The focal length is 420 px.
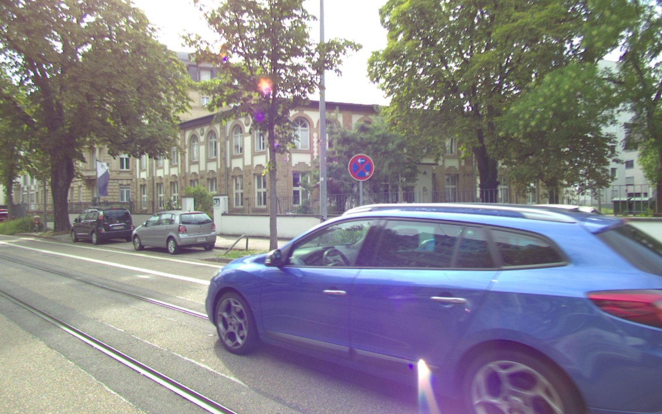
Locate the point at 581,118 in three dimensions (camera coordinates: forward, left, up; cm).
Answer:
(1561, -904, 311)

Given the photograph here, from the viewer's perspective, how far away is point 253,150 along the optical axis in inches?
1099

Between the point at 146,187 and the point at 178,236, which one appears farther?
the point at 146,187

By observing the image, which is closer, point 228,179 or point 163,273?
point 163,273

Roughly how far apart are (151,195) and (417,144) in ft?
84.5

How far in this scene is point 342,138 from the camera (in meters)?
22.0

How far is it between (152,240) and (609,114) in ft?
55.8

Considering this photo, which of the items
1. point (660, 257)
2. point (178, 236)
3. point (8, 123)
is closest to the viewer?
point (660, 257)

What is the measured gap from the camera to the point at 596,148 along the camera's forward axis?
17.6 m

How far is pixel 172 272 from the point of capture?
9737 mm

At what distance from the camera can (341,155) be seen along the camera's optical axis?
21272 mm

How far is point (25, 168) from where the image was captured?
3323 centimetres

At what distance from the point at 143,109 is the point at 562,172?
66.0 ft

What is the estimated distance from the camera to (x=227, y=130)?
29594 mm

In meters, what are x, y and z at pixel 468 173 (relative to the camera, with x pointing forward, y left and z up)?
(31.92, -10.29, 2.47)

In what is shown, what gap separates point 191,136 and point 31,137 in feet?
37.6

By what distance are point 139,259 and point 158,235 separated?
5.15 feet

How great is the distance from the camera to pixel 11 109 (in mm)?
22037

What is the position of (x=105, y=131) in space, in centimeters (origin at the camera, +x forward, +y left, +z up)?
(2195, 1223, 399)

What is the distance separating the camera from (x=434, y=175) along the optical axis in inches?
1223

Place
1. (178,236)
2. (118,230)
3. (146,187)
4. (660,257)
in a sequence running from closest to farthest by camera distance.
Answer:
(660,257) → (178,236) → (118,230) → (146,187)

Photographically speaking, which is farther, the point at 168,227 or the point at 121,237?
the point at 121,237

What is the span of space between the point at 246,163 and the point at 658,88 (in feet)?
71.3
